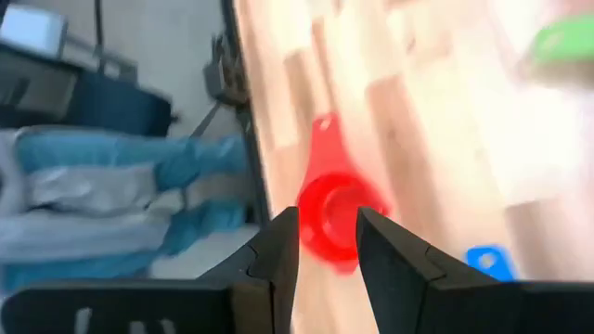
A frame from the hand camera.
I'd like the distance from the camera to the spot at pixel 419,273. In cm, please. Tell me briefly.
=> 6.1 cm.
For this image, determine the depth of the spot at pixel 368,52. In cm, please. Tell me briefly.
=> Roughly 33.0 cm from the viewpoint.
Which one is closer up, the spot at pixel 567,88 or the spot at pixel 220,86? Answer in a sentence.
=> The spot at pixel 567,88 is nearer.
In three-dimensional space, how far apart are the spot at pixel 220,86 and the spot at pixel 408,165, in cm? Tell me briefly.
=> Close to 22.4 cm.
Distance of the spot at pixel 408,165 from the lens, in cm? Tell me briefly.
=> Somewhere near 30.0 cm.
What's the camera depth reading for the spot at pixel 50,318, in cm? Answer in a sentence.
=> It's about 3.4 cm away.
